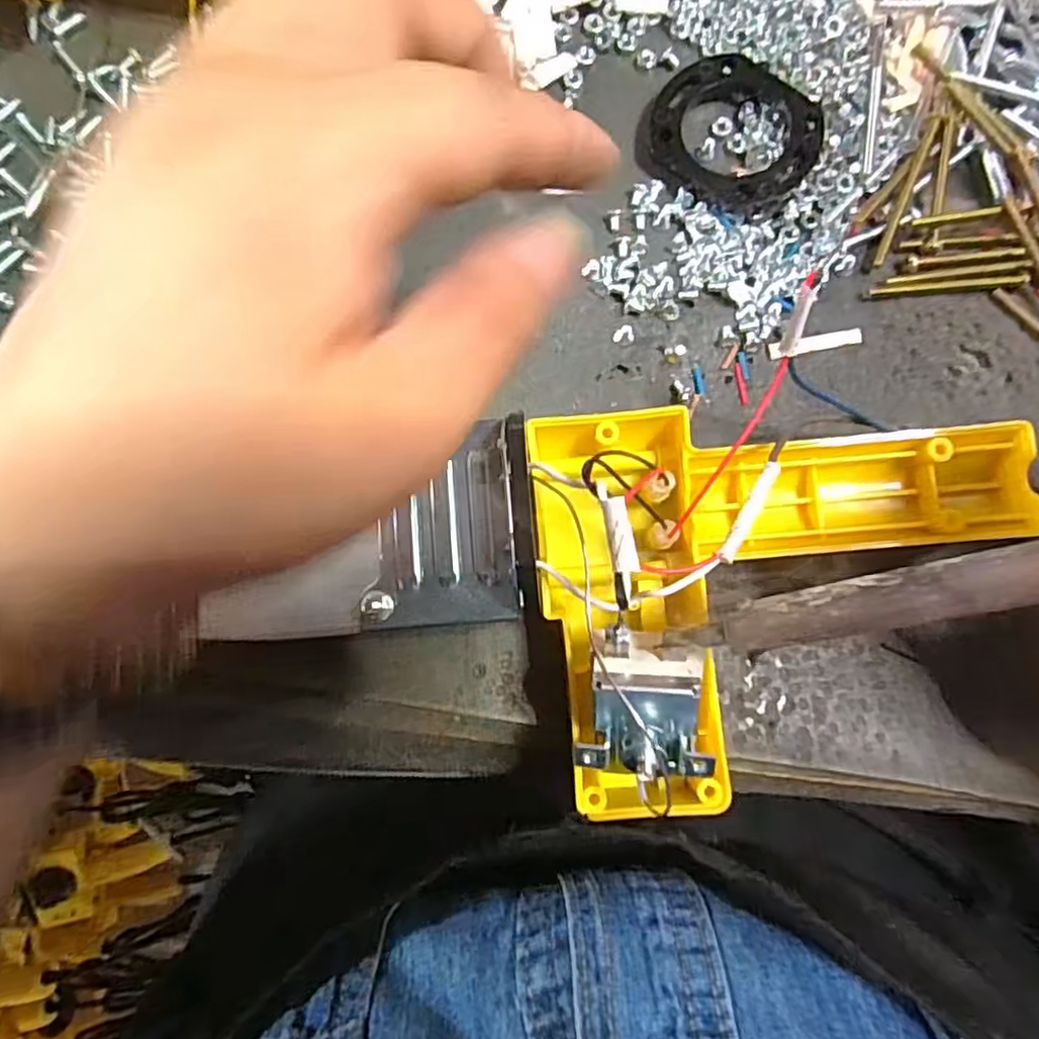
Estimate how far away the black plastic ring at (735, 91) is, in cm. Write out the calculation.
Edge pixels: (661, 88), (799, 185)
Real size ≈ 5.8 cm
Size in the image = sqrt((799 - 661)^2 + (185 - 88)^2) = 169 px
Focal length ≈ 660 px
Depth = focal length * real size / size in the image = 660 * 5.8 / 169 = 22.7 cm
